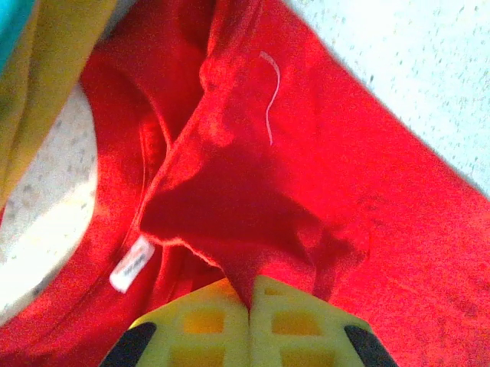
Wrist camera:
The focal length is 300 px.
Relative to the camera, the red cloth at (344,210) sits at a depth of 223mm.
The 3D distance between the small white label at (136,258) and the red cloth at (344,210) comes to 150mm.
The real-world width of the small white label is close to 10mm.
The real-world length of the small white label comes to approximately 27mm.
